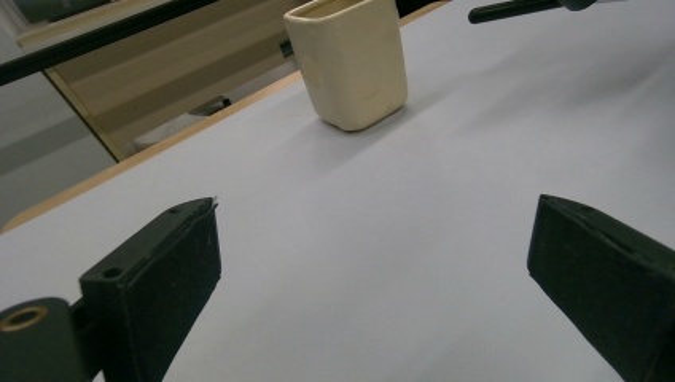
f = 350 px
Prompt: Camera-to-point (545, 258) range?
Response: 9.0 cm

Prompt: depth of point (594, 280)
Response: 7.4 cm

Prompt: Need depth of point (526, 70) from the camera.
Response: 33.9 cm

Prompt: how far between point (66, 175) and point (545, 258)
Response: 151.4 cm

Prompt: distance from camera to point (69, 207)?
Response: 37.5 cm

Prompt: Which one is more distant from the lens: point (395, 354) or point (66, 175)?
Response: point (66, 175)

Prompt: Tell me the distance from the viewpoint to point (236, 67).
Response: 143.2 cm

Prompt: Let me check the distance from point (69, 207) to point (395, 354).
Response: 38.9 cm

